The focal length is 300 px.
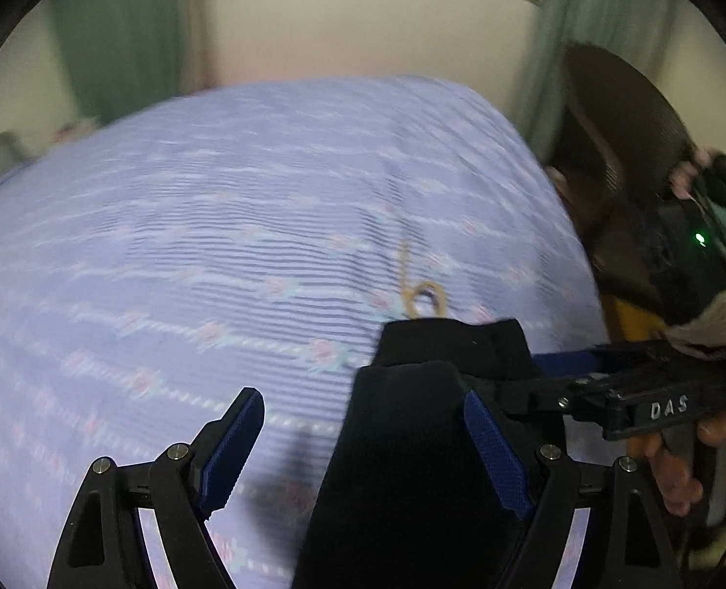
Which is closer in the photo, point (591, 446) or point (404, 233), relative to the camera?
point (591, 446)

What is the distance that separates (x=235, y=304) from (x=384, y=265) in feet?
0.424

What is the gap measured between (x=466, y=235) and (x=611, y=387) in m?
0.226

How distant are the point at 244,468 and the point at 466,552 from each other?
0.142 meters

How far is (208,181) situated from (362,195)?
0.652 feet

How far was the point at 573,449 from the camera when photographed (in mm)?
170

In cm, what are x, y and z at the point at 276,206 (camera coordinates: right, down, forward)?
(-8.9, -9.2, 29.4)

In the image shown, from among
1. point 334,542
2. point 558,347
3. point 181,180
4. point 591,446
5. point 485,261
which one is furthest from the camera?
point 181,180

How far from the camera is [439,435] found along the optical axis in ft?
0.408

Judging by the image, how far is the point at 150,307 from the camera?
22.2 centimetres

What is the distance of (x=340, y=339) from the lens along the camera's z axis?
215mm

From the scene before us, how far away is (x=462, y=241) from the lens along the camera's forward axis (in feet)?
0.938

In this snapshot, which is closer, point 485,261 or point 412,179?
point 485,261

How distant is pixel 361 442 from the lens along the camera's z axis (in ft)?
0.452

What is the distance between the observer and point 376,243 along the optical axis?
0.271m

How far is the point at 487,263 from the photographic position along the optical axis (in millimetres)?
273

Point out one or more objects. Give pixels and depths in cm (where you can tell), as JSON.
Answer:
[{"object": "lilac flowered bed", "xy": [222, 234], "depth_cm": 27.1}, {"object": "tan drawstring", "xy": [405, 292], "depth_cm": 24.3}, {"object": "green light", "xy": [699, 239]}]

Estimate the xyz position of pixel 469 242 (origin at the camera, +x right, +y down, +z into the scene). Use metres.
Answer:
(0.107, -0.053, 0.286)
